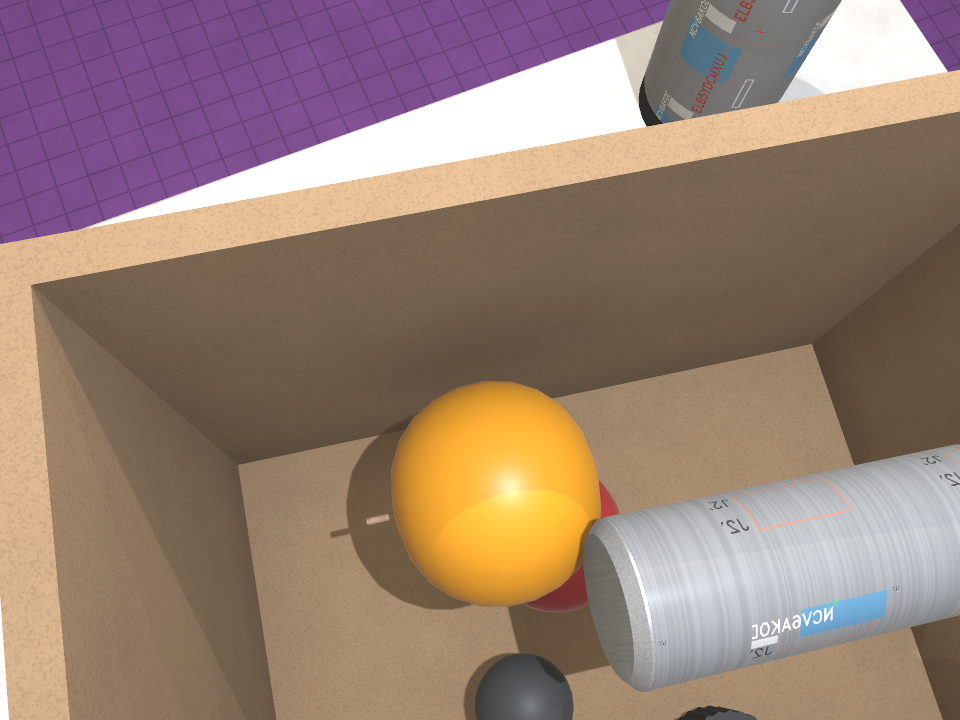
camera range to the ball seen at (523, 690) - 35.2 cm
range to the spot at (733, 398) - 43.1 cm
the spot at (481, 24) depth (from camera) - 121.3 cm
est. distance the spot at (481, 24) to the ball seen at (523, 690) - 103.6 cm
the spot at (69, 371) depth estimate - 21.9 cm
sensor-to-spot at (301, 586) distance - 39.8 cm
